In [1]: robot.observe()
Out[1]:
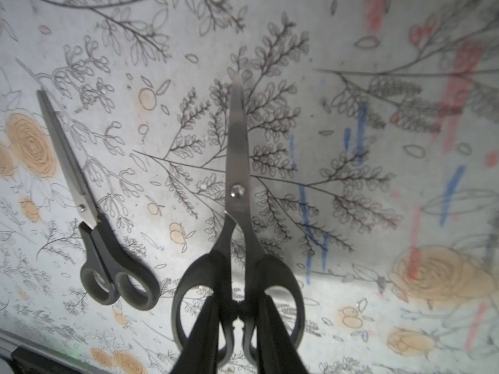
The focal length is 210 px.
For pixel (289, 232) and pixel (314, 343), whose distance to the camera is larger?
pixel (314, 343)
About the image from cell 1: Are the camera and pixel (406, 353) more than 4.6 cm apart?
yes
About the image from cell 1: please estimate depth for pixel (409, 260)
roughly 9.0 cm
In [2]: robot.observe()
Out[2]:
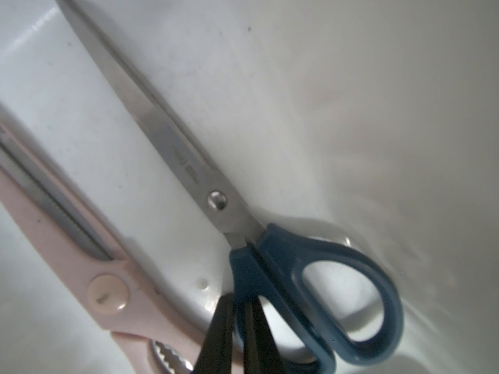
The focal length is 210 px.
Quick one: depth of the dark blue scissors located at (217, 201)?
roughly 8.2 cm
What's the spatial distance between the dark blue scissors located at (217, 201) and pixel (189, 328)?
roughly 5.7 cm
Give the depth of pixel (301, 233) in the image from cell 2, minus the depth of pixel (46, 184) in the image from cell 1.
-4.7 cm
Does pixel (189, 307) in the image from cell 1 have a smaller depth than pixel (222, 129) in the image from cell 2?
no
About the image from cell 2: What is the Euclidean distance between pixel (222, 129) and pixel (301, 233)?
roughly 5.0 cm
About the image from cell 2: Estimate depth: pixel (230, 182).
roughly 8.3 cm
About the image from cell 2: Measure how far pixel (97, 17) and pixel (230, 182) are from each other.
roughly 7.1 cm
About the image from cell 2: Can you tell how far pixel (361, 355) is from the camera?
roughly 9.3 cm
